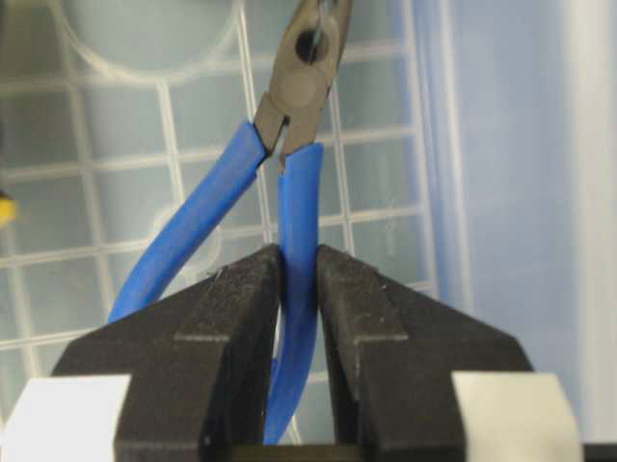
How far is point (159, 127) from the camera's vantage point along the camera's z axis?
0.178 metres

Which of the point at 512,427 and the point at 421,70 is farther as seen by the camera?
the point at 421,70

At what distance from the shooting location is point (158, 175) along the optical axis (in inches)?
7.06

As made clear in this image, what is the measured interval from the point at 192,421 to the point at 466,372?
35 mm

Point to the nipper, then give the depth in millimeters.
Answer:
[290,221], 140 millimeters

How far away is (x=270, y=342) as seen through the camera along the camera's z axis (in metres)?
0.137

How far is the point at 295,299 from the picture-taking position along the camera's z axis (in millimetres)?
139

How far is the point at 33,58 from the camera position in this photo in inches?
6.79

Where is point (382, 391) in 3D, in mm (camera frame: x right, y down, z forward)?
(10, 19, 79)

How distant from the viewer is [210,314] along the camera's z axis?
101 millimetres

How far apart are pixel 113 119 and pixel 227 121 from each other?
0.104ft

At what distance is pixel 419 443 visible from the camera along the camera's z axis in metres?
0.077

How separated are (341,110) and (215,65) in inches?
1.51

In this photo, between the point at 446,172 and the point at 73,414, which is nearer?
the point at 73,414

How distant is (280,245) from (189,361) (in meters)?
0.063

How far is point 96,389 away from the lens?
0.254 feet

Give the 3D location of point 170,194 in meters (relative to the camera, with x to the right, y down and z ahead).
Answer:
(-0.039, -0.013, 0.180)
